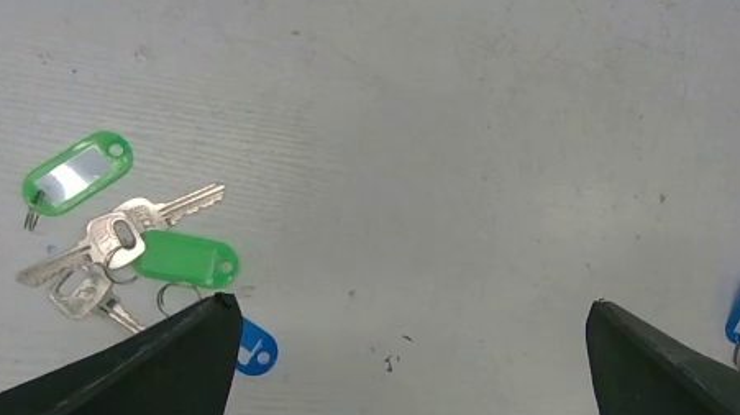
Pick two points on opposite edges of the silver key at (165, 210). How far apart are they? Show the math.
Physical size ≈ 4.0 cm
Opposite edges: (130, 217), (220, 200)
Apparent size = √((220 − 130)² + (217 − 200)²) = 92 px
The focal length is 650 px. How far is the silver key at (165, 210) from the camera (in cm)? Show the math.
Distance from the camera = focal length × physical size / apparent size = 650 × 4.0 / 92 = 28.3 cm
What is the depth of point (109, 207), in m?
0.29
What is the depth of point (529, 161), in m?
0.37
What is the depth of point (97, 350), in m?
0.29
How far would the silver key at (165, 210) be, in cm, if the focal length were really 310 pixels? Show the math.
Distance from the camera = focal length × physical size / apparent size = 310 × 4.0 / 92 = 13.5 cm
